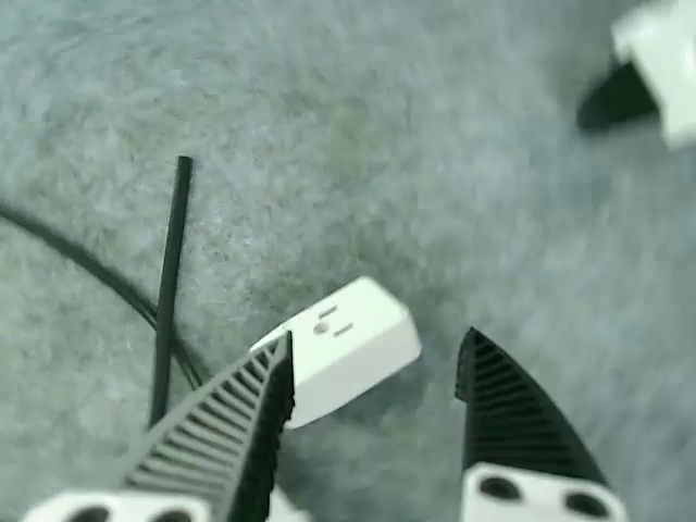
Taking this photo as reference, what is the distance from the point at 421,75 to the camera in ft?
0.649

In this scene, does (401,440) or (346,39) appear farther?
(346,39)

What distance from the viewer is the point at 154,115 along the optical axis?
0.189 metres

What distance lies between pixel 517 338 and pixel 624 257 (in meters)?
0.053

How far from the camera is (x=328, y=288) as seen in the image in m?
0.180

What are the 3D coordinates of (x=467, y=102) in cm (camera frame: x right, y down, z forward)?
(5.2, -6.1, 19.6)

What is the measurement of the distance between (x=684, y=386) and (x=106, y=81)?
0.799 feet

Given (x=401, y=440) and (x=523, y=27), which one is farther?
(x=523, y=27)

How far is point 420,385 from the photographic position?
0.174m

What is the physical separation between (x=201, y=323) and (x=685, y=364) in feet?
0.577

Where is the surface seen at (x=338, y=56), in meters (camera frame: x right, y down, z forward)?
(0.001, -0.080, 0.198)

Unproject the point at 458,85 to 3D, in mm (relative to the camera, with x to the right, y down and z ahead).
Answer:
(49, -68, 198)

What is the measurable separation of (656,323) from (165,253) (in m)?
0.181

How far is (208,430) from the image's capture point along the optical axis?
9.0 cm

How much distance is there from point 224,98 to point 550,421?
0.159 metres

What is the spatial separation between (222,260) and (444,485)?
10.9 centimetres

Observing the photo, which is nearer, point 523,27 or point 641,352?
point 641,352

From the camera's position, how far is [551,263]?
18.6 cm

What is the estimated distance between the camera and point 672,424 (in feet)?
0.578

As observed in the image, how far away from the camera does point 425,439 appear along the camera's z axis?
0.171m

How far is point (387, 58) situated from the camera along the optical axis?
19.9 cm
